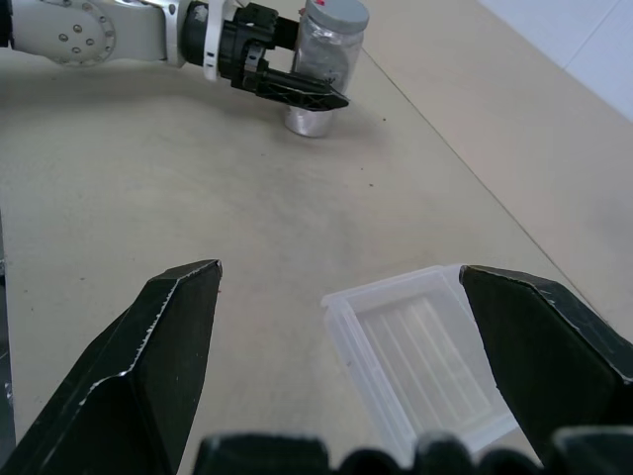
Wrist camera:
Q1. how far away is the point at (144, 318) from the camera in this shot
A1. approximately 6.7 cm

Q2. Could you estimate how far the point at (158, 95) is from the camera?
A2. approximately 35.9 cm

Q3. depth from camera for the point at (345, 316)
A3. approximately 25.8 cm

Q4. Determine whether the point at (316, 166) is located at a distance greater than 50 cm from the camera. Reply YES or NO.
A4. NO

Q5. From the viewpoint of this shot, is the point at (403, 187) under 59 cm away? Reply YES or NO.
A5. YES

